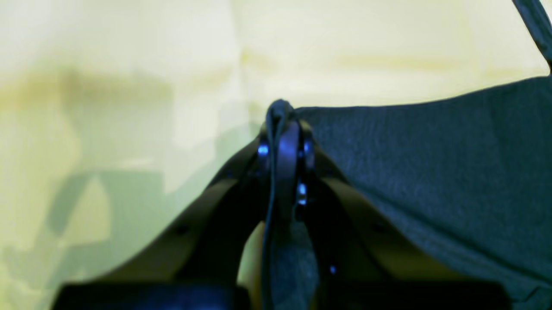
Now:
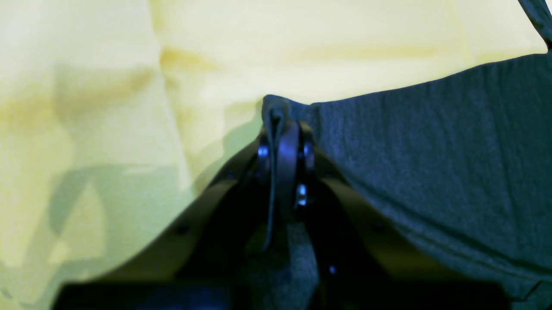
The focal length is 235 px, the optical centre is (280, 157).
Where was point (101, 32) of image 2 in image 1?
[192, 34]
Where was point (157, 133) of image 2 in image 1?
[231, 118]
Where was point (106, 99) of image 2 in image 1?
[194, 87]
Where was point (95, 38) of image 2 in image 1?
[187, 39]
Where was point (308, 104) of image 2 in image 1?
[346, 105]
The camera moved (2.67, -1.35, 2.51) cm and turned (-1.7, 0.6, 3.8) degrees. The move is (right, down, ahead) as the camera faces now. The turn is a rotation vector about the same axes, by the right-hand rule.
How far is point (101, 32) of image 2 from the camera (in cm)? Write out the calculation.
Same point in image 1: (192, 34)
Lens distortion: small
Without the rotation = (192, 34) rotated by (1.7, -0.6, -3.8) degrees = (179, 31)
Disparity in x = 179 - 101 = 78 px
Pixels from centre = 179 - 280 = -101 px
Depth = (focal length * move right - pixels from centre * move ahead) / disparity = (235 * 2.67 - (-101) * 2.51) / 78 = (627.45 - (-253.51)) / 78 = 880.96 / 78 = 11.3 cm
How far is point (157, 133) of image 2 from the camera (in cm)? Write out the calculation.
Same point in image 1: (231, 118)
Lens distortion: small
Without the rotation = (231, 118) rotated by (1.7, -0.6, -3.8) degrees = (225, 114)
Disparity in x = 225 - 157 = 68 px
Pixels from centre = 225 - 280 = -55 px
Depth = (focal length * move right - pixels from centre * move ahead) / disparity = (235 * 2.67 - (-55) * 2.51) / 68 = (627.45 - (-138.05)) / 68 = 765.5 / 68 = 11.3 cm
